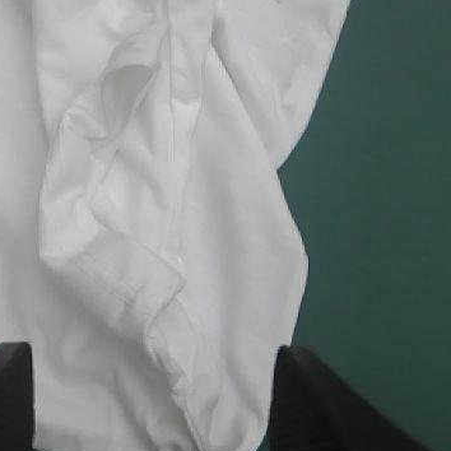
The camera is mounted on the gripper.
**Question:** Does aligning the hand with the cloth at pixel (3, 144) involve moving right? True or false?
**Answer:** False

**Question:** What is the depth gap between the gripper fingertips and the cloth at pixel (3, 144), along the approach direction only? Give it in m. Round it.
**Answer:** 0.19

